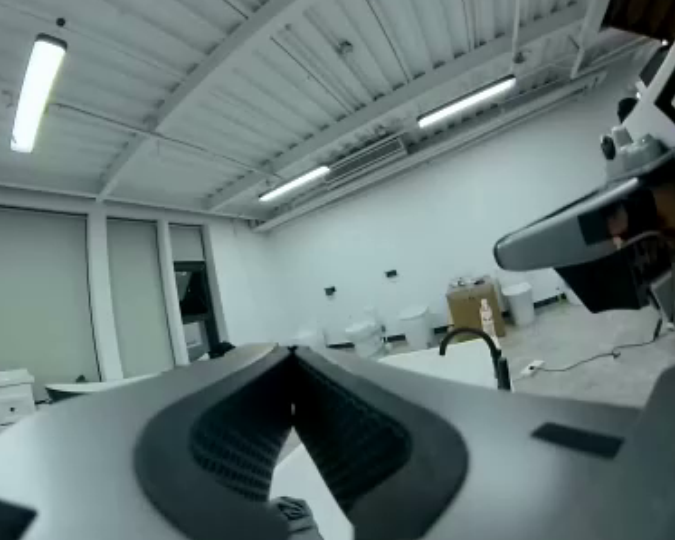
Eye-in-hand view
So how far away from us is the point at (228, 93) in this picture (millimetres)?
1877 mm from the camera.

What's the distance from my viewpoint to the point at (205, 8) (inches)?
Somewhere near 42 in.

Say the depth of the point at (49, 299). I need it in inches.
Depth: 79 in.

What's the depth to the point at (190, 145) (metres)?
Close to 2.13 m.

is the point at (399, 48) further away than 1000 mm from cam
Yes

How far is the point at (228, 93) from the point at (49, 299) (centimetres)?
My estimate is 289 cm.

